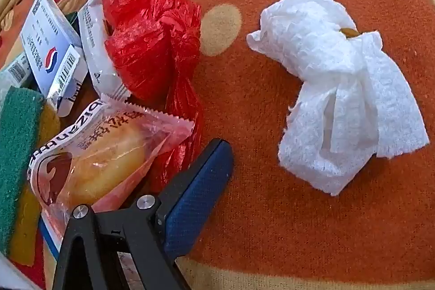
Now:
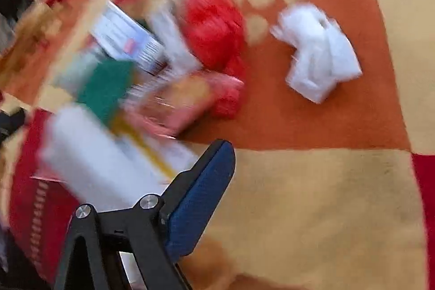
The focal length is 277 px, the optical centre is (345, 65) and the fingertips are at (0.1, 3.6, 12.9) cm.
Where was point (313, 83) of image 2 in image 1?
[328, 162]
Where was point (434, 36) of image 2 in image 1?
out of view
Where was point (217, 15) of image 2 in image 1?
[148, 10]
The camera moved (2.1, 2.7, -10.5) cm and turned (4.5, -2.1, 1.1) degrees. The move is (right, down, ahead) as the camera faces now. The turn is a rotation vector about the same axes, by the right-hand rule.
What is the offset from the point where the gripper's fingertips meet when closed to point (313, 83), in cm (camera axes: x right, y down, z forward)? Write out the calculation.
Same point in image 1: (328, 162)
Lens distortion: small
With the camera's turn undone = (328, 162) rotated by (-4.5, 2.1, -1.1) degrees = (340, 187)
Shift in y = 187 - 83 = 104 px
Pixels from centre = 187 - 65 = 122 px
Depth = (focal length * move down - pixels from centre * move ahead) / shift = (277 * 2.7 - 122 * (-10.5)) / 104 = (747.9 - (-1281)) / 104 = 2028.9 / 104 = 19.5 cm
Right of the camera = (x - centre x) * depth / focal length = (313 - 345) * 19.5 / 277 = -2.3 cm
Down from the camera = (y - centre y) * depth / focal length = (83 - 65) * 19.5 / 277 = 1.3 cm
From the fingertips = (right, down, depth) - fingertips = (-2.3, 1.3, 19.5) - (0.1, 3.6, 12.9) = (-2.4, -2.3, 6.6) cm
Between the fingers? no
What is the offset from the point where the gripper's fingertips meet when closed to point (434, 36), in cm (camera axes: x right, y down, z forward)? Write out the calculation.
Same point in image 1: out of view, so can't triangulate
Estimated depth ≈ 23.6 cm
Right of the camera ≈ 7.9 cm
Down from the camera ≈ -2.6 cm
From the fingertips = (right, down, depth) - fingertips = (7.9, -2.6, 23.6) - (0.1, 3.6, 12.9) = (7.8, -6.2, 10.7) cm
Between the fingers? no
